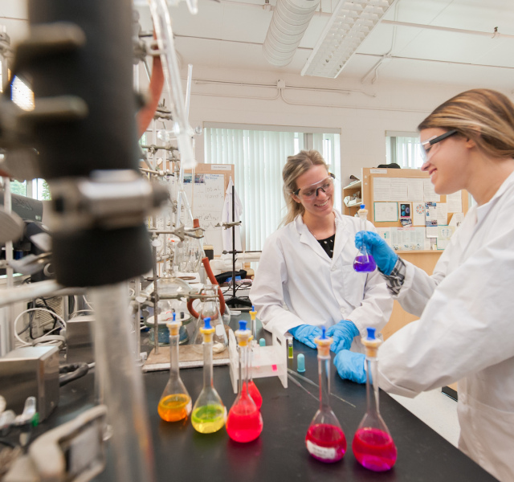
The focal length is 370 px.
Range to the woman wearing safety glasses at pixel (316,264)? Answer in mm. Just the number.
1183
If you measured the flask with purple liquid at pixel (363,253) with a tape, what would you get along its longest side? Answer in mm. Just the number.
189
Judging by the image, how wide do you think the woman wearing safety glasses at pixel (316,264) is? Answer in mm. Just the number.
397
